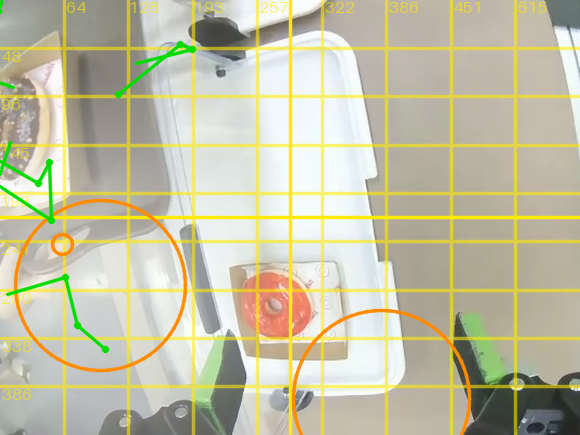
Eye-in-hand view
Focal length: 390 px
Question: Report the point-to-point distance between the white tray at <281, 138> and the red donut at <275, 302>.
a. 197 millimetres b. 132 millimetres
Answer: a.

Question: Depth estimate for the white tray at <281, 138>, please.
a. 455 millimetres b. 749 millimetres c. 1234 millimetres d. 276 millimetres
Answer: a.

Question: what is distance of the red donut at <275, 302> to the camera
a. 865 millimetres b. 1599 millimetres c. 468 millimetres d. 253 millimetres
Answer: c.

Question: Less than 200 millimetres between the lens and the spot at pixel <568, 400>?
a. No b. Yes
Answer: b.

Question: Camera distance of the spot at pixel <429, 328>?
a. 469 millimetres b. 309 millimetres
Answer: a.

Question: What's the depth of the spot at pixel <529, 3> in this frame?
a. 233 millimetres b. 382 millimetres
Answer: b.

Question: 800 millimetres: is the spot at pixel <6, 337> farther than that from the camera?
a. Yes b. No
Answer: a.

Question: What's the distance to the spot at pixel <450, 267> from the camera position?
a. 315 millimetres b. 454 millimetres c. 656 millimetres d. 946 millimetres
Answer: b.

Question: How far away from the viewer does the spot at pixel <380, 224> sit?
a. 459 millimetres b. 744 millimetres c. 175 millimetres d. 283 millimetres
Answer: a.

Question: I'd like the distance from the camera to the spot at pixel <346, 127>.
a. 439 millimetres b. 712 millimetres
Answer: a.

